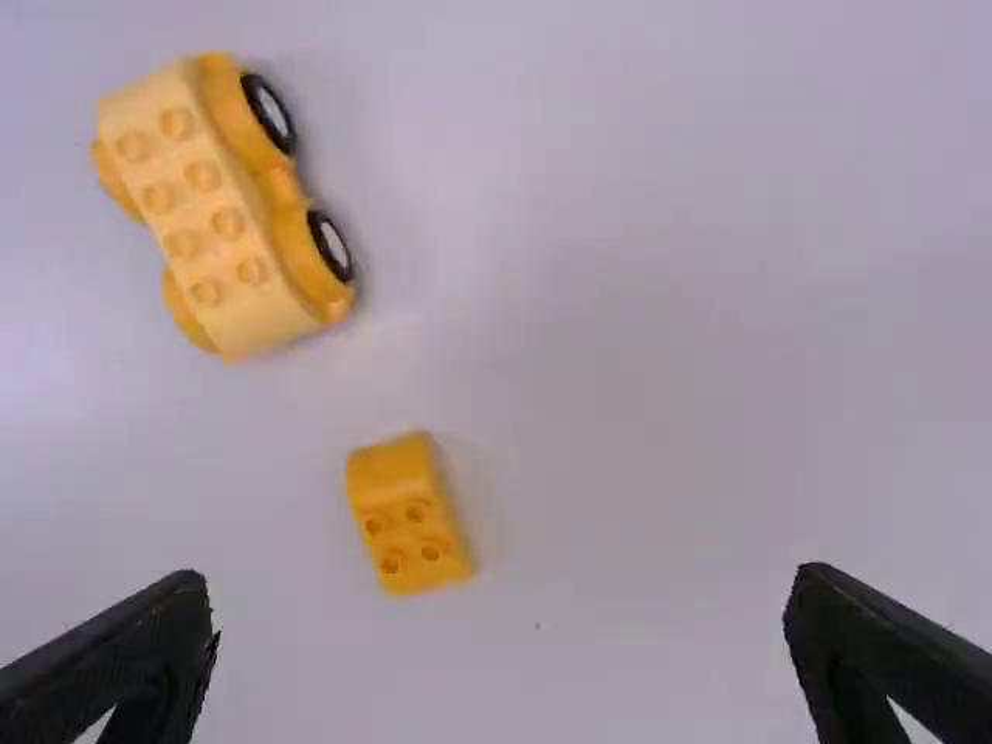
Question: Horizontal alignment with the block at column 397, row 492 requires moving which way, left or right?
Answer: Left.

Question: Measure how far the studded yellow car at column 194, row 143 is from the gripper's fingertips.
Answer: Around 16 cm.

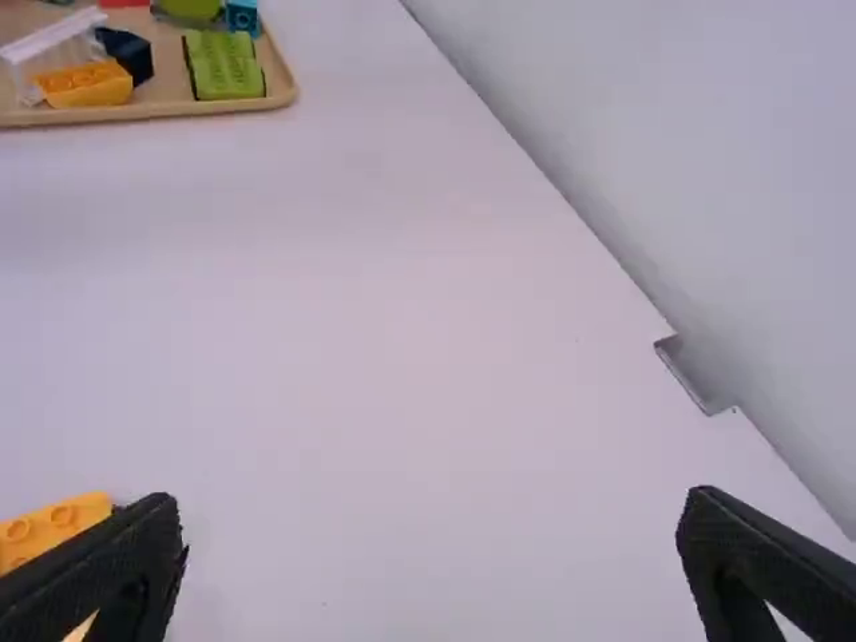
Question: Horizontal alignment with the small yellow block at column 31, row 534 requires moving which way, left or right?
Answer: Left.

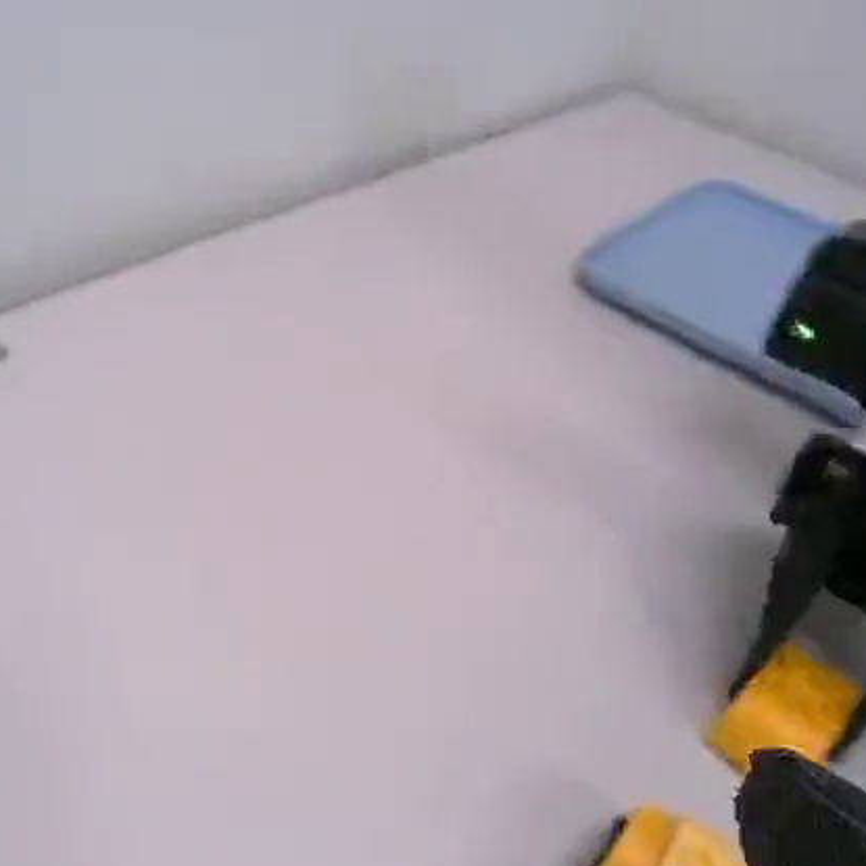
Question: Horizontal alignment with the light yellow block at column 798, row 702 requires moving which way, left or right?
Answer: Right.

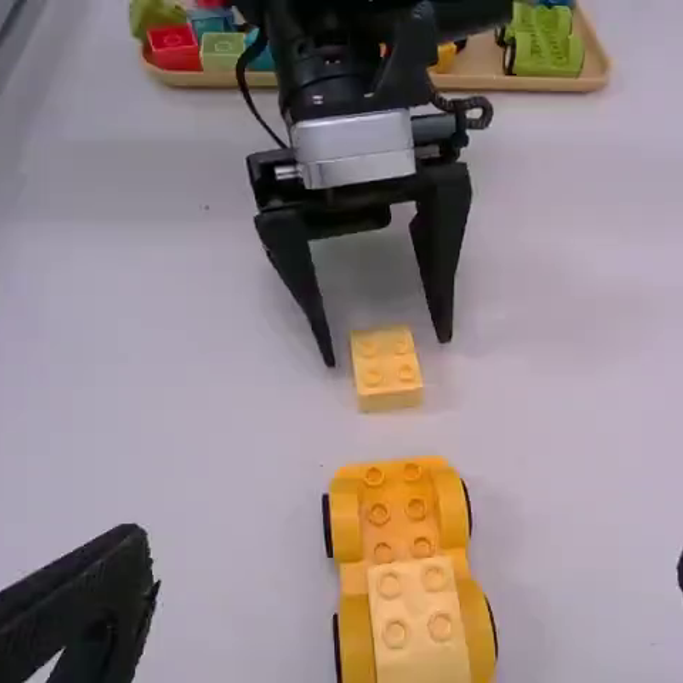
Question: Horizontal alignment with the block at column 383, row 356 requires moving which way, left or right?
Answer: Left.

